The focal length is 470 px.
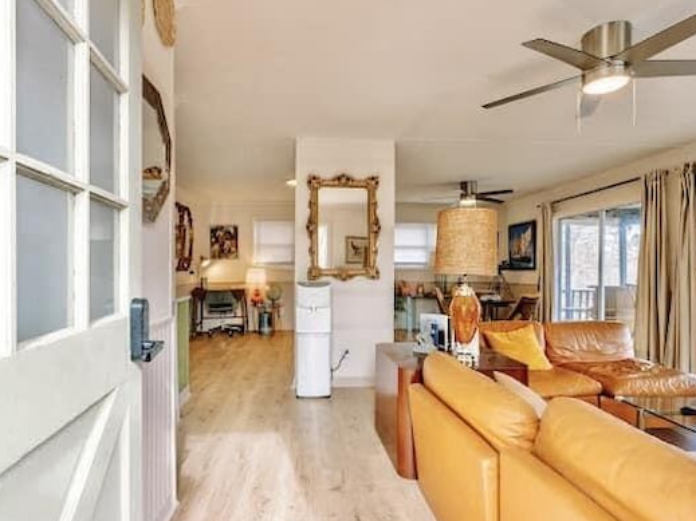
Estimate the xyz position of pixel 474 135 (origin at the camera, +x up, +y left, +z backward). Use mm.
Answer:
(1161, -1181, -4380)

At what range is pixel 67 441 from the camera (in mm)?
789

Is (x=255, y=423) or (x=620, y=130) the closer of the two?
(x=255, y=423)

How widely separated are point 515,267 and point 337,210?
4.58 metres

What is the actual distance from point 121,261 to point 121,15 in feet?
1.79

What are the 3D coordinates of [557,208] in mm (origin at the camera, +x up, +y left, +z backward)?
(775, -3124, -6920)

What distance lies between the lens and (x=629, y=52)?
216cm

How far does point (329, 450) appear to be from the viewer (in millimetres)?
2853

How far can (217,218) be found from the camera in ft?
27.7

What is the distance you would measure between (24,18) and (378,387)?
2727 mm

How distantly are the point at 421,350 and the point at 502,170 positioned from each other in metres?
4.05

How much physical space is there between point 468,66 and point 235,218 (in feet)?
20.5

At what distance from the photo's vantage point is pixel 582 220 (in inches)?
257

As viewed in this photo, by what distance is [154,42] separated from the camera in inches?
77.4

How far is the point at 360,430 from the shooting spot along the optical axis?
3212 mm

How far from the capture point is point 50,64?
81 cm

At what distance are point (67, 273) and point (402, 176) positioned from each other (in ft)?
18.6

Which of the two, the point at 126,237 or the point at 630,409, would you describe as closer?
the point at 126,237

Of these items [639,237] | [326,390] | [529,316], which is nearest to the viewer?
[326,390]

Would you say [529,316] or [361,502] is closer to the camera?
[361,502]

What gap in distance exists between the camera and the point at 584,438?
1.07 meters

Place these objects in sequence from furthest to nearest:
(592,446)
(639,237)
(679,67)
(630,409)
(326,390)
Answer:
1. (639,237)
2. (326,390)
3. (630,409)
4. (679,67)
5. (592,446)

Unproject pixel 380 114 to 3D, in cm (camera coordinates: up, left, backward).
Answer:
(117, -26, -379)
